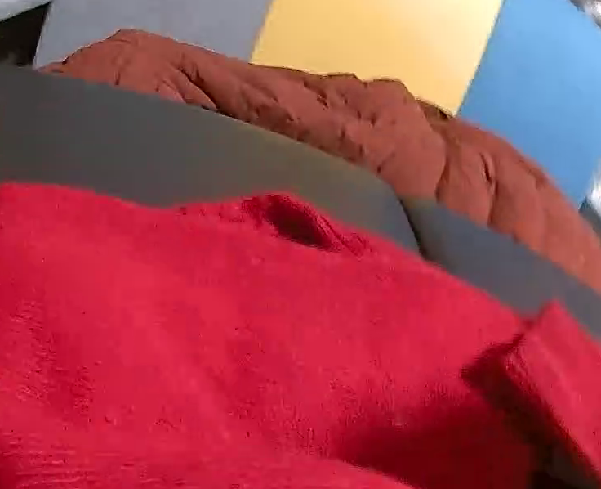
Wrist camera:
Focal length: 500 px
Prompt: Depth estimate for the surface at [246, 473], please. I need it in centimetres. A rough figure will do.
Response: Depth: 9 cm.

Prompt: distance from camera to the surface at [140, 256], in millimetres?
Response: Depth: 169 mm.

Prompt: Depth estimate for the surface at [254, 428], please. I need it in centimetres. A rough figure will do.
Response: 14 cm, roughly.

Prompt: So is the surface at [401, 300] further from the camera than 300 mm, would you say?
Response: no

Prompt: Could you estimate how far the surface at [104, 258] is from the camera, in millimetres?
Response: Roughly 161 mm from the viewpoint.

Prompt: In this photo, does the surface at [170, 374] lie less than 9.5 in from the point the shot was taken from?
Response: yes

